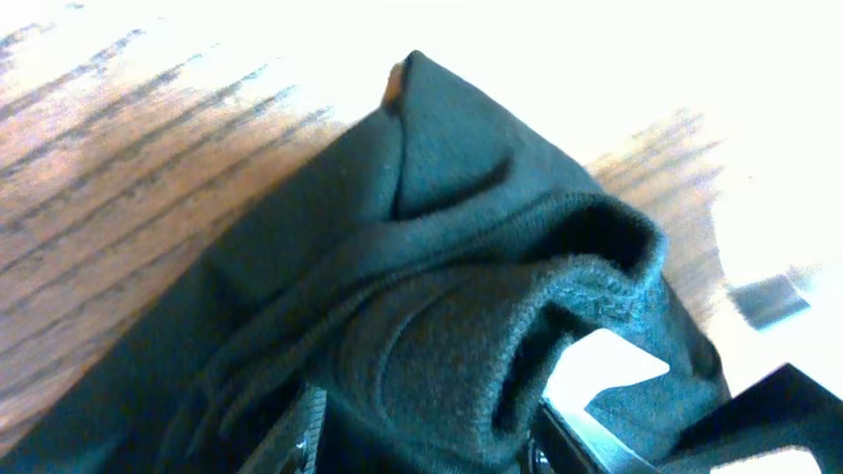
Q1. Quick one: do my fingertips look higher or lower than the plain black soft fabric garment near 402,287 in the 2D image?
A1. lower

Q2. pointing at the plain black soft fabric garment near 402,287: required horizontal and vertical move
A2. 0.3 cm to the left, 2.5 cm up

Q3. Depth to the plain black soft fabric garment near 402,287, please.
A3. around 8.6 cm

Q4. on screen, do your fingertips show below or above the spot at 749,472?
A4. above

